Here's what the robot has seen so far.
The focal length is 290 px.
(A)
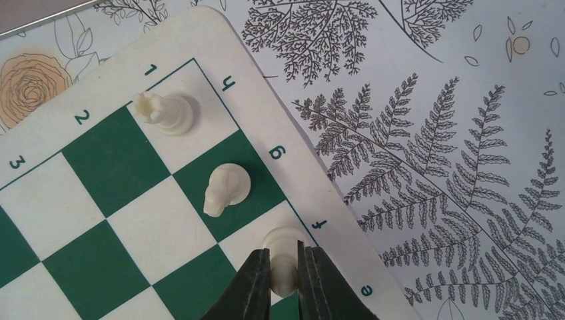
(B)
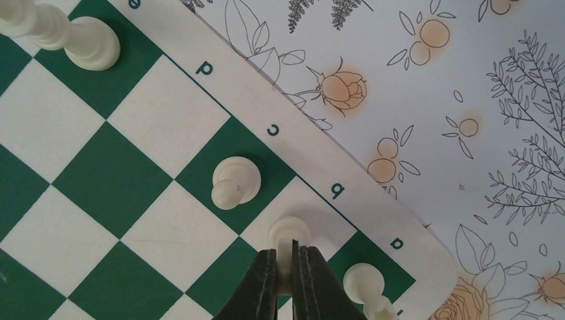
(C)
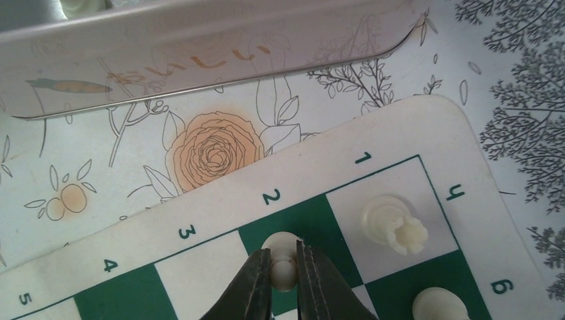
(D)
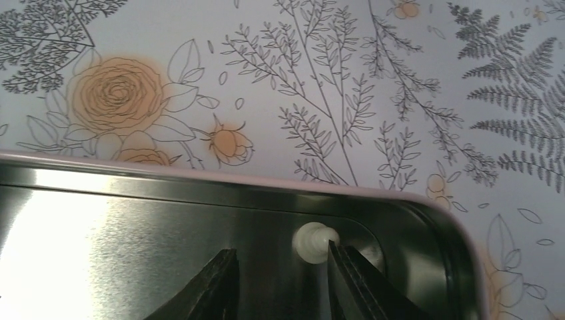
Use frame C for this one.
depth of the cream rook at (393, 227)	3.2 inches
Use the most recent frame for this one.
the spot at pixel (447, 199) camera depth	5.4 inches
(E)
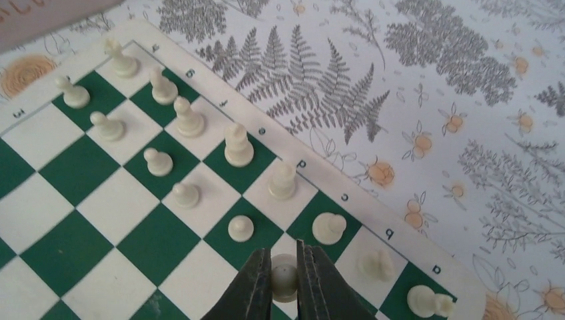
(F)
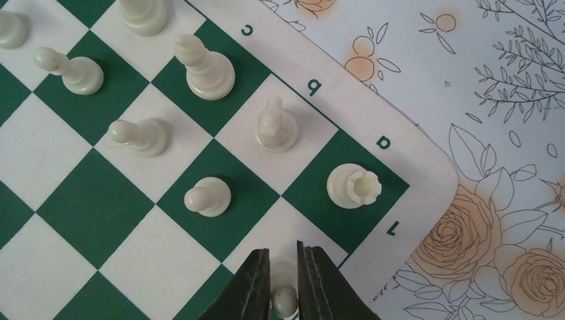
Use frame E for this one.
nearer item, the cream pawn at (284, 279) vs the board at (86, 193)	the cream pawn
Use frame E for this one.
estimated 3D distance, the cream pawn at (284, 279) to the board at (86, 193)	6.1 inches
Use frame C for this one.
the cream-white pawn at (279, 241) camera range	4.1 inches
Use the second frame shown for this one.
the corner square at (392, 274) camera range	5.1 inches
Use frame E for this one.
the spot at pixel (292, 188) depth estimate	7.3 inches
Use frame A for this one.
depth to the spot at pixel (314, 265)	3.1 inches
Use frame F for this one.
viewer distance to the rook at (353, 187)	3.6 inches
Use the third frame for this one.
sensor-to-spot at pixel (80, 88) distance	3.8 inches
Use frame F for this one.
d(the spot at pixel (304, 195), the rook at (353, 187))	1.2 inches
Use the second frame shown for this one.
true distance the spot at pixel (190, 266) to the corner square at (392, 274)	3.6 inches
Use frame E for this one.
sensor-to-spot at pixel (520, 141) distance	8.9 inches
